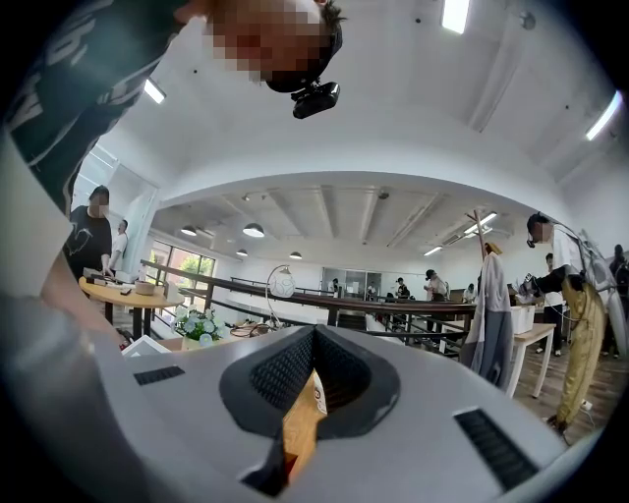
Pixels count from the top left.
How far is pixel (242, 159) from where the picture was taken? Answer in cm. Approximately 164.1 centimetres
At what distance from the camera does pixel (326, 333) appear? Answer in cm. Approximately 9.3 centimetres
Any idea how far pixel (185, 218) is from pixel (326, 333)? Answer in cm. Approximately 609.7 centimetres
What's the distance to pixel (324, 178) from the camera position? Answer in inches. Approximately 54.7 inches
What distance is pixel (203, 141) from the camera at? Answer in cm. Approximately 208.1 centimetres
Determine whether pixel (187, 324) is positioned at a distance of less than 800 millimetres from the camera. Yes
